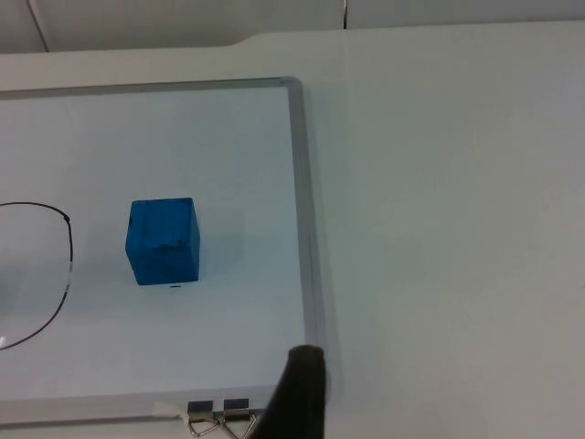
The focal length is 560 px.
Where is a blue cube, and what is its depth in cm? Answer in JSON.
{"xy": [163, 238], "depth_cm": 42.0}
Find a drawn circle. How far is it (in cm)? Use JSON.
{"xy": [35, 241], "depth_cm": 48.9}
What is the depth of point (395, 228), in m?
0.492
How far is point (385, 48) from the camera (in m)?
0.678
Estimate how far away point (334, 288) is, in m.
0.452
